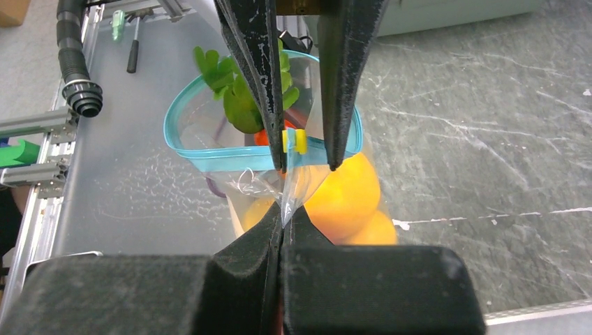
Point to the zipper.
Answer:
(209,159)

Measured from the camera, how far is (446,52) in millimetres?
535

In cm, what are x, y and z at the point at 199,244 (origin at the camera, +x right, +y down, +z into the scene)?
(-17.1, 13.2, 50.7)

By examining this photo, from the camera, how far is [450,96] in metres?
0.509

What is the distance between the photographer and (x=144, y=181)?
56.7 centimetres

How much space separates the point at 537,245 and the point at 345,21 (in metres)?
0.473

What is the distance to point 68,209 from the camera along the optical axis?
1.915 ft

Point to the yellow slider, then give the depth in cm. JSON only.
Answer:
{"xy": [299, 141], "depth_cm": 12.1}

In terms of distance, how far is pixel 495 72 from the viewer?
0.507 m

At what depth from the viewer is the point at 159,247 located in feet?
1.705

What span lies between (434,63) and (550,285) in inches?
14.95

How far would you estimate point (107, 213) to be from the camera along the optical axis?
0.561 m

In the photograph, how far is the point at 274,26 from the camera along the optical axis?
0.338 feet

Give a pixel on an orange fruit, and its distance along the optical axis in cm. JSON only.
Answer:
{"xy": [345, 192], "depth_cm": 23.0}

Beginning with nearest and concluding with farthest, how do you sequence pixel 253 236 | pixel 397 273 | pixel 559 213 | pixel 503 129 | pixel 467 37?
1. pixel 397 273
2. pixel 253 236
3. pixel 559 213
4. pixel 503 129
5. pixel 467 37

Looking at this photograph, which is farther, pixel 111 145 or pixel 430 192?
pixel 111 145

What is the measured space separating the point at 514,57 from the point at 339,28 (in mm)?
548

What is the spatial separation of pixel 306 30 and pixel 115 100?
1.408 ft

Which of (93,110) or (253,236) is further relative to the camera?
(93,110)

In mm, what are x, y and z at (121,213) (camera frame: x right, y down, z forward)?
(-331, 88, 555)
